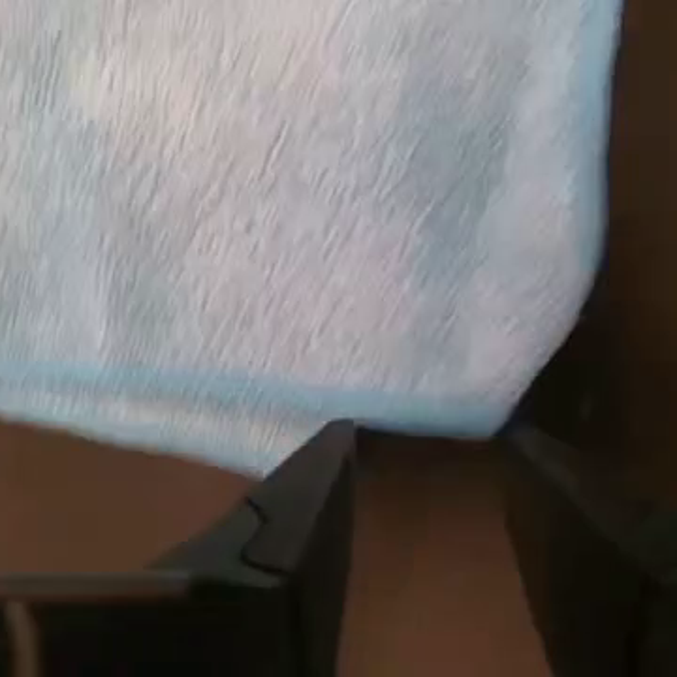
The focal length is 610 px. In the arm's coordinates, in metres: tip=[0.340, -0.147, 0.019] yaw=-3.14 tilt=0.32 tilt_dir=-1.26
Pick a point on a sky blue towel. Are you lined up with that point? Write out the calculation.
Sky blue towel: at (181, 207)
Going straight down, the gripper lands at: (431, 432)
Gap right in the image ≈ -0.055 m
Gap up in the image ≈ 0.048 m
Image right, in the arm's axes = (cos(yaw), sin(yaw)) = (cos(-3.14), sin(-3.14)) = (-1.000, -0.002)
Image up, in the arm's axes = (-sin(yaw), cos(yaw)) = (0.002, -1.000)
Move = gap right × image right + gap up × image up = -0.055 × (-1.000, -0.002) + 0.048 × (0.002, -1.000) = (0.055, -0.048) m
New position = tip + move = (0.340, -0.147) + (0.055, -0.048) = (0.395, -0.195) m
Distance to move = √(0.055² + (-0.048)²) = 0.073 m
Lined up (within 0.02 m)? 0.073 ≥ 0.02, so no
